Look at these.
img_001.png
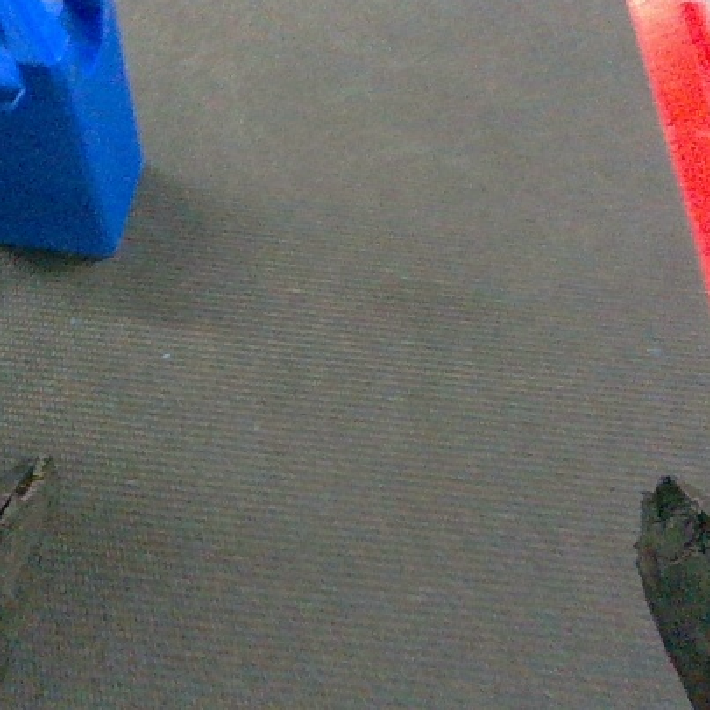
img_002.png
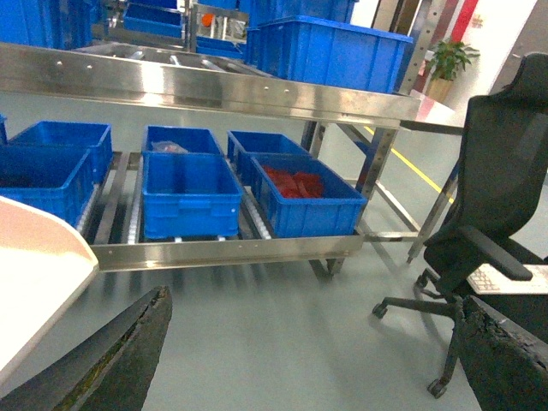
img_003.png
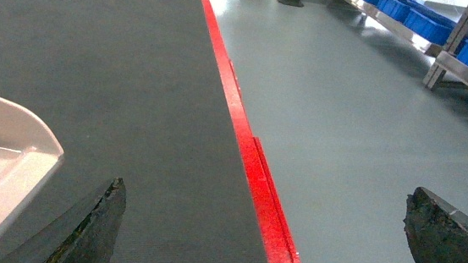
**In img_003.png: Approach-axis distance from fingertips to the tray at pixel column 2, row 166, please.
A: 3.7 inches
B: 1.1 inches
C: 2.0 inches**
A

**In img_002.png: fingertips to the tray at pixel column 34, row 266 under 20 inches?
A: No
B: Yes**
B

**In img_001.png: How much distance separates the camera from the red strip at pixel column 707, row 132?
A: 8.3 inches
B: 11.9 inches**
B

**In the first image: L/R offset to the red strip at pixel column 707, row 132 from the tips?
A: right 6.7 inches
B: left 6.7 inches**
A

